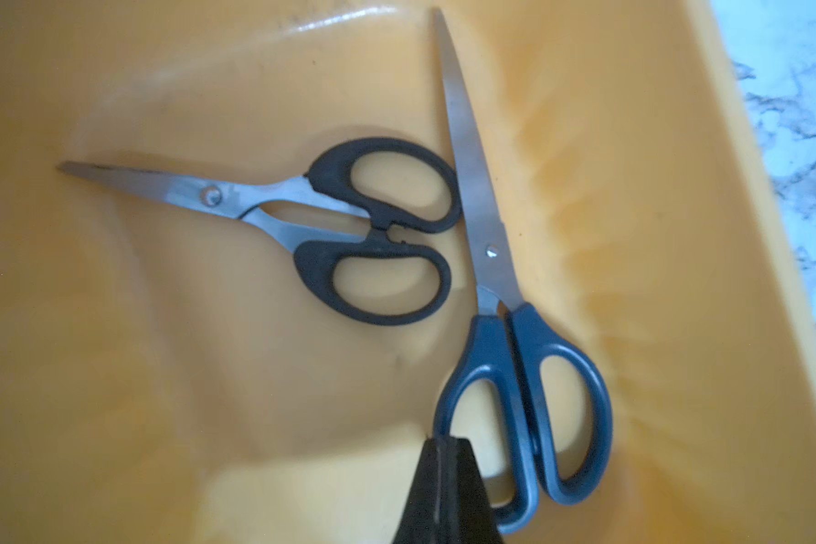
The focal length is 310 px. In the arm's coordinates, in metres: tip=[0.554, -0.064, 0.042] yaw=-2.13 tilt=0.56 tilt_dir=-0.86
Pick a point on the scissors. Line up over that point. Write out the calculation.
Scissors: at (324, 189)
Where the gripper would land: (436, 435)
Offset right in the picture ≈ -0.039 m
Offset up in the picture ≈ 0.079 m
Picture right, in the arm's axes = (cos(yaw), sin(yaw)) = (cos(-2.13), sin(-2.13)) = (-0.531, -0.848)
Picture up, in the arm's axes = (-sin(yaw), cos(yaw)) = (0.848, -0.531)
Move = offset right · picture right + offset up · picture up = -0.039 · (-0.531, -0.848) + 0.079 · (0.848, -0.531) = (0.088, -0.009) m
Target = tip + move = (0.554, -0.064) + (0.088, -0.009) = (0.642, -0.073) m
Distance to move = √(0.088² + (-0.009)²) = 0.088 m
Lined up to begin with (within 0.02 m)? 0.088 ≥ 0.02, so no
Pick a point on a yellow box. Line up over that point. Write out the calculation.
Yellow box: at (211, 415)
Where the gripper would land: (436, 435)
Offset right in the picture ≈ -0.074 m
Offset up in the picture ≈ 0.010 m
Picture right, in the arm's axes = (cos(yaw), sin(yaw)) = (cos(-2.13), sin(-2.13)) = (-0.531, -0.848)
Picture up, in the arm's axes = (-sin(yaw), cos(yaw)) = (0.848, -0.531)
Move = offset right · picture right + offset up · picture up = -0.074 · (-0.531, -0.848) + 0.010 · (0.848, -0.531) = (0.048, 0.057) m
Target = tip + move = (0.554, -0.064) + (0.048, 0.057) = (0.602, -0.007) m
Distance to move = √(0.048² + 0.057²) = 0.075 m
Lined up to begin with (within 0.02 m)? 0.075 ≥ 0.02, so no
